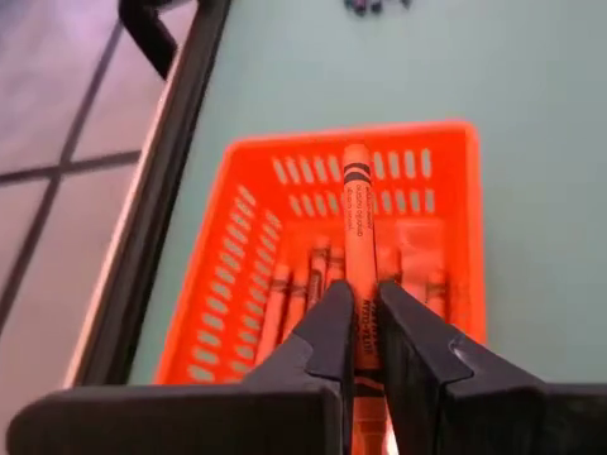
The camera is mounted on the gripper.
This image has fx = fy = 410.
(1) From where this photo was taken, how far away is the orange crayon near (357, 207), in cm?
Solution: 11.0
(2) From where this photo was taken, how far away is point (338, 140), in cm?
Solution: 19.4
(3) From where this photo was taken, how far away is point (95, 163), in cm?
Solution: 150.0
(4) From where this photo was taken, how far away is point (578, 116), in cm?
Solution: 22.0
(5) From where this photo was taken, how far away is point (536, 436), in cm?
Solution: 3.5
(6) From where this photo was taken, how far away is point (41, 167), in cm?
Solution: 159.5
